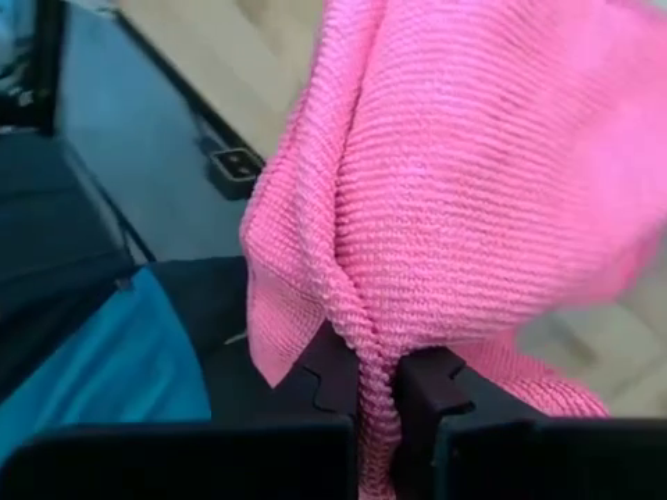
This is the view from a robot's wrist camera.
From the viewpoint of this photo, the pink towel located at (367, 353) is 8.1 cm away.
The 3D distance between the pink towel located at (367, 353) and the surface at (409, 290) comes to 1.4 cm.
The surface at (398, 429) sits 7.9 cm from the camera.
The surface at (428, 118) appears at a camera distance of 9.7 cm.
